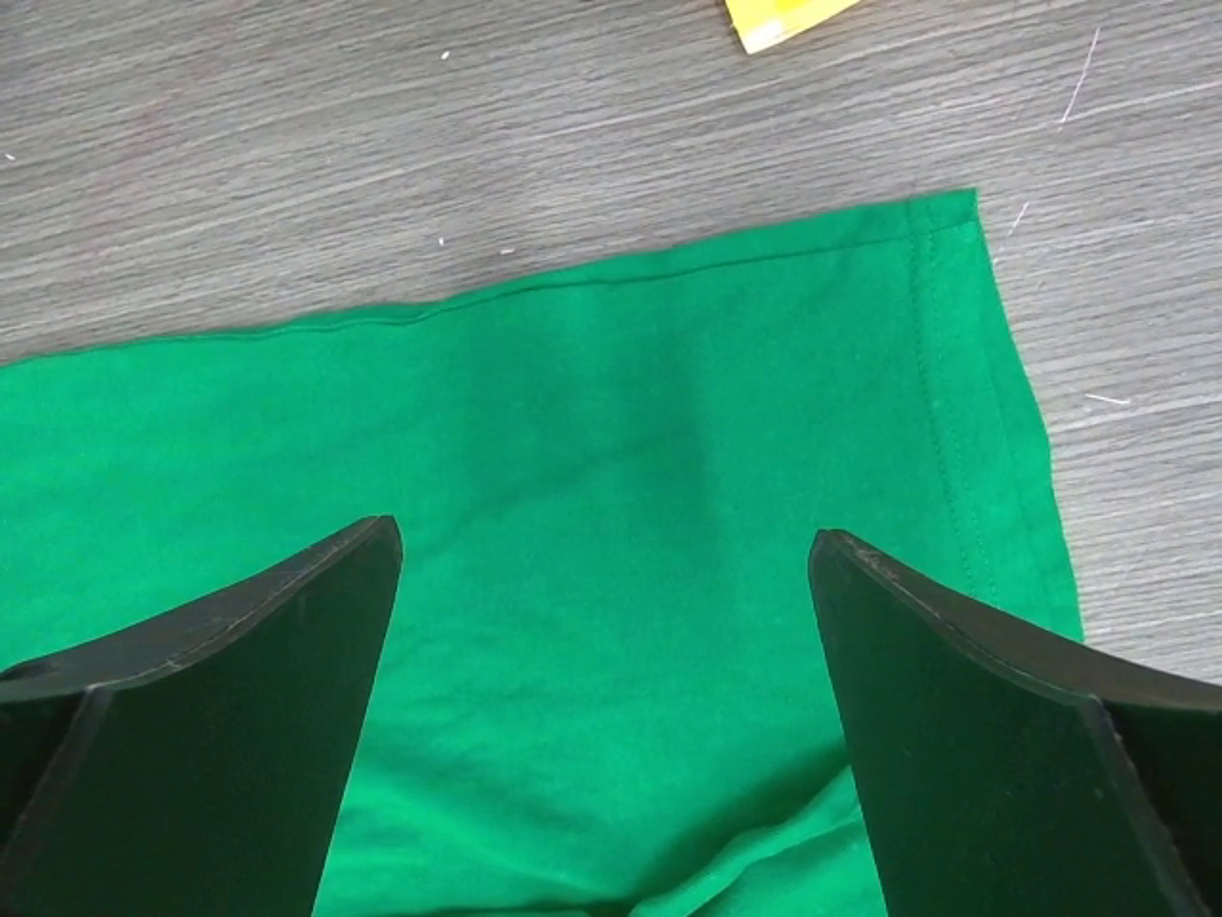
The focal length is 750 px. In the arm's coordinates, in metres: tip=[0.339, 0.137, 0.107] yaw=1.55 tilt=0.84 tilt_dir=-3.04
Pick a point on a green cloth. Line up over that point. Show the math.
Green cloth: at (608, 449)
Spot straight below the gripper: (640, 502)
Gap right in the image ≈ -0.010 m
Gap up in the image ≈ 0.017 m
Image right, in the arm's axes = (cos(yaw), sin(yaw)) = (cos(1.55), sin(1.55)) = (0.021, 1.000)
Image up, in the arm's axes = (-sin(yaw), cos(yaw)) = (-1.000, 0.021)
Move = gap right × image right + gap up × image up = -0.010 × (0.021, 1.000) + 0.017 × (-1.000, 0.021) = (-0.017, -0.010) m
Target = tip + move = (0.339, 0.137) + (-0.017, -0.010) = (0.322, 0.127) m
Distance to move = √((-0.017)² + (-0.010)²) = 0.01972 m
Lined up already (within 0.02 m)? 0.01972 < 0.02, so yes
